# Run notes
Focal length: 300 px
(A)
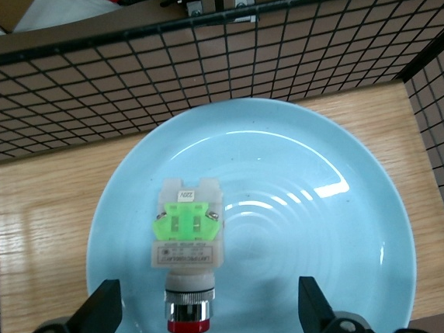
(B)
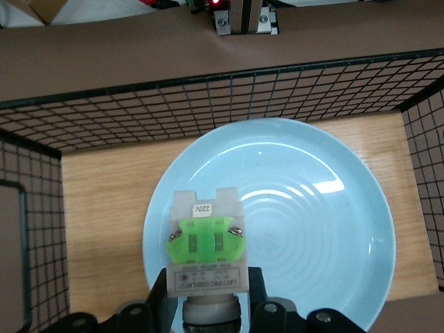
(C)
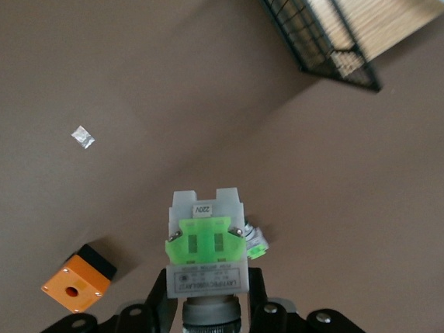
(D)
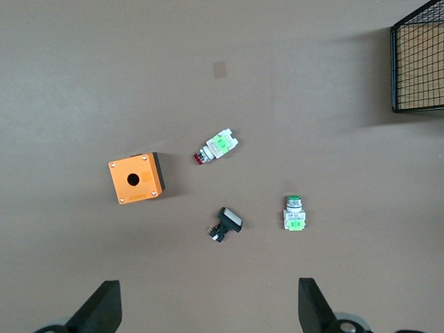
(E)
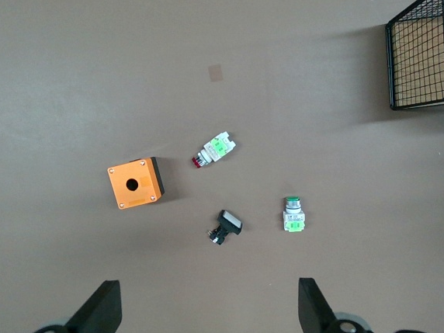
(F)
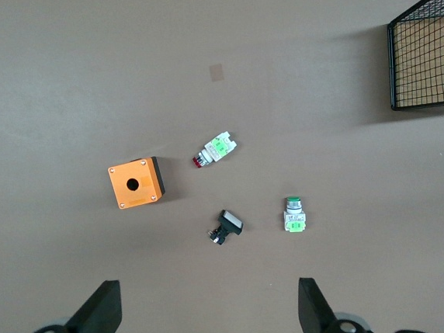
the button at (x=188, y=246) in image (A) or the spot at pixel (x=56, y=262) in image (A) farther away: The spot at pixel (x=56, y=262) in image (A).
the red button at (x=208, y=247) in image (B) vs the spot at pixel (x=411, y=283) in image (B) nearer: The red button at (x=208, y=247) in image (B).
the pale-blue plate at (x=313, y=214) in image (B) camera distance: 0.240 m.
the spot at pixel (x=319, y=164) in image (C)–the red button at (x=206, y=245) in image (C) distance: 0.354 m.
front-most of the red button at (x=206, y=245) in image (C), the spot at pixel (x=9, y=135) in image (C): The red button at (x=206, y=245) in image (C).
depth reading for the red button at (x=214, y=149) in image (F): 0.553 m.
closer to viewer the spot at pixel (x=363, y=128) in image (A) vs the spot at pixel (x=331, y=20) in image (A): The spot at pixel (x=363, y=128) in image (A).
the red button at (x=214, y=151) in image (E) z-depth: 0.554 m.
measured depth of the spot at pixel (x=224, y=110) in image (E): 0.568 m.
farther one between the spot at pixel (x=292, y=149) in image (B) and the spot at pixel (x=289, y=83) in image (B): The spot at pixel (x=289, y=83) in image (B).
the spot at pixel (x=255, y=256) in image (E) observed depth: 0.602 m.
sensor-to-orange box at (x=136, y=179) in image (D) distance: 0.540 m.
